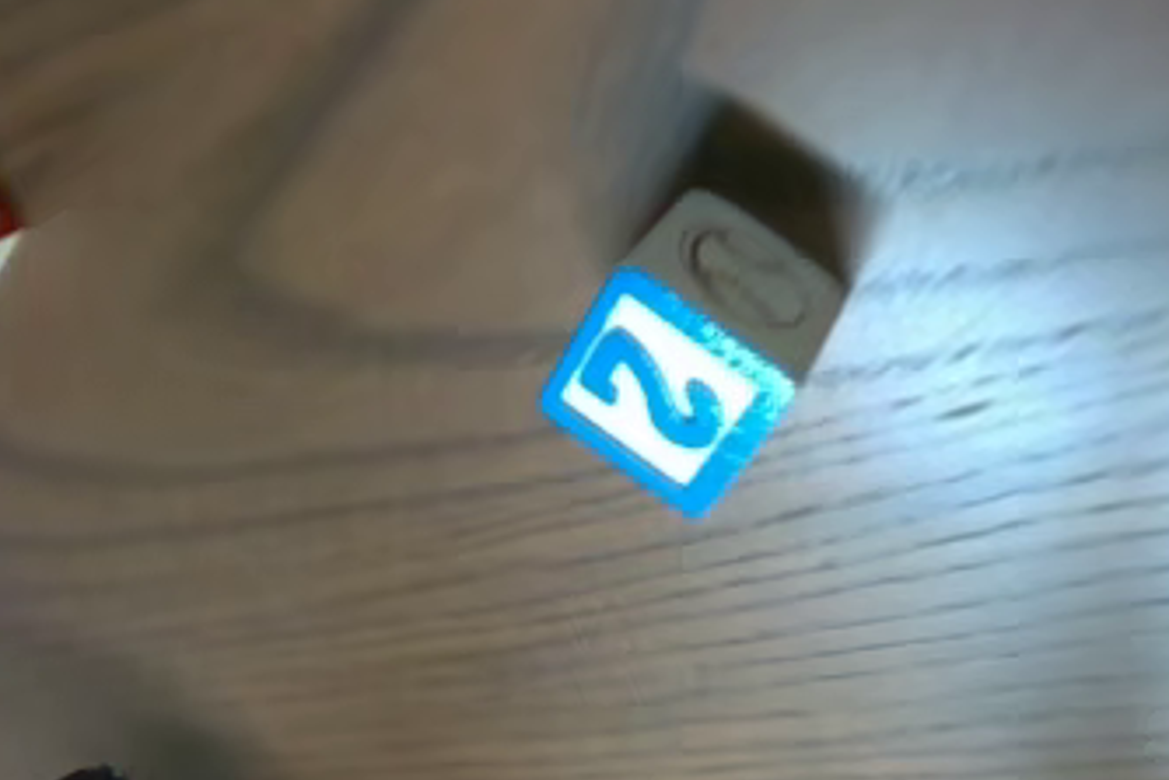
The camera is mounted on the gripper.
[request] open gripper how much for the blue block? Use cm. Digits only.
[reply] 2.9
[request] Camera distance of the blue block? Use cm. Digits only.
[reply] 15.6
